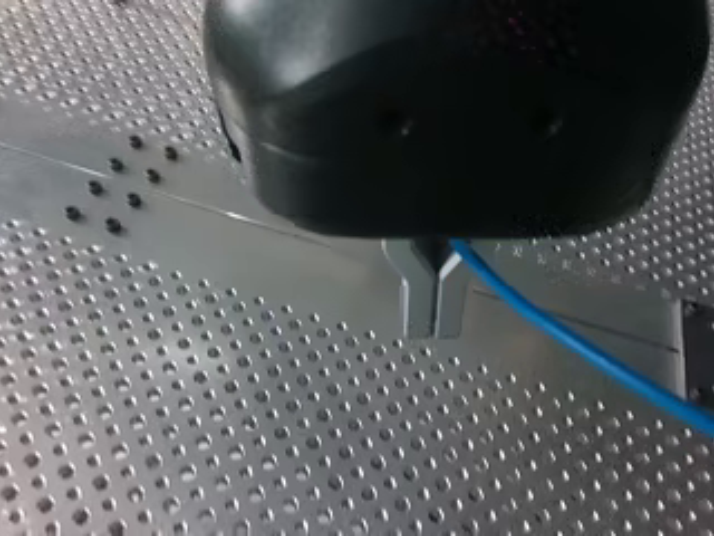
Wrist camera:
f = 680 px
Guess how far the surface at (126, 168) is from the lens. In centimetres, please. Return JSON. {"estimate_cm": 53.6}
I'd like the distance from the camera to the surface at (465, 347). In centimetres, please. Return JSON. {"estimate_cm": 46.3}
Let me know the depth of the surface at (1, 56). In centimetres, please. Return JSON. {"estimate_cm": 60.8}
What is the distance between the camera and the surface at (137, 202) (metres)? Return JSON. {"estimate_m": 0.510}
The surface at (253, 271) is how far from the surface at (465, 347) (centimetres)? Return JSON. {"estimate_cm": 15.8}
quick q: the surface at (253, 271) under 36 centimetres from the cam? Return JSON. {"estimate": false}
